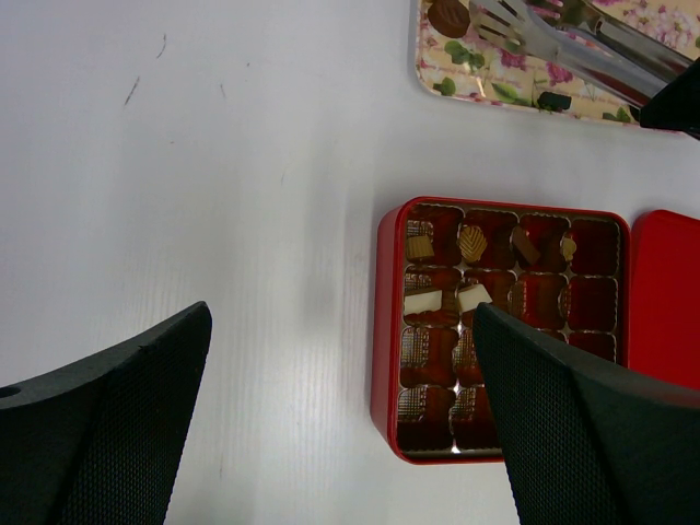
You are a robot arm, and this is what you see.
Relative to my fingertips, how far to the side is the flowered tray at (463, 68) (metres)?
0.099 m to the right, approximately.
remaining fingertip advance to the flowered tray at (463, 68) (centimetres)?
Estimated 27.2 cm.
